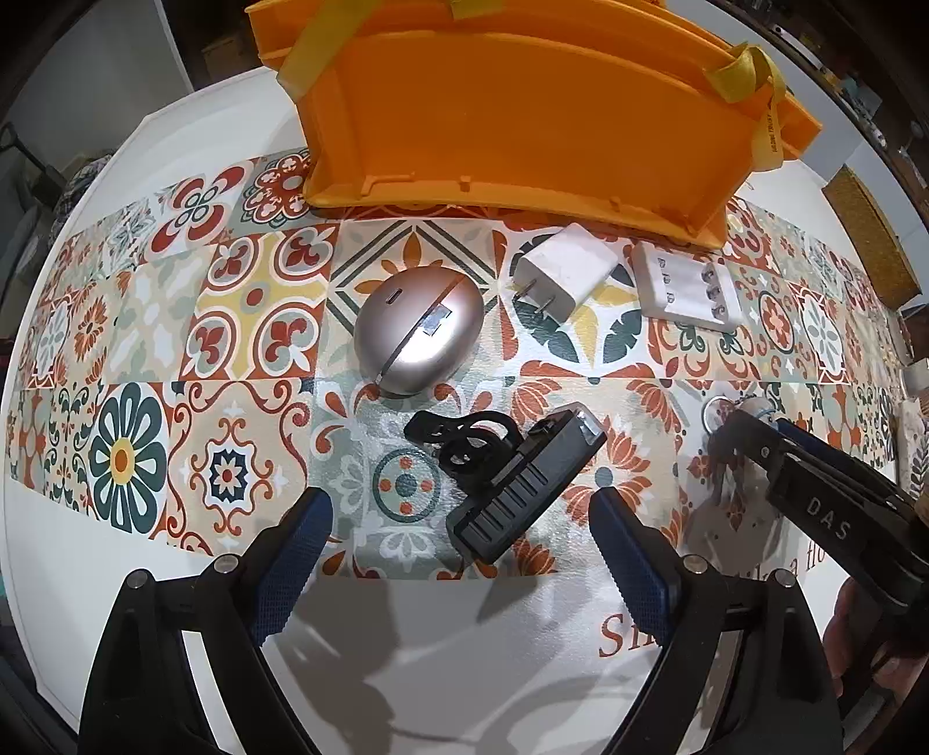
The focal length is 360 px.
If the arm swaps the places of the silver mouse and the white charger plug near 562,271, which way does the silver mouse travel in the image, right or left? right
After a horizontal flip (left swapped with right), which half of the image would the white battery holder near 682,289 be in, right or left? left
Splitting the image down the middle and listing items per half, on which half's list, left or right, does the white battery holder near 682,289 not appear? left
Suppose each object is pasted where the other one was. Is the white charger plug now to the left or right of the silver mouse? left
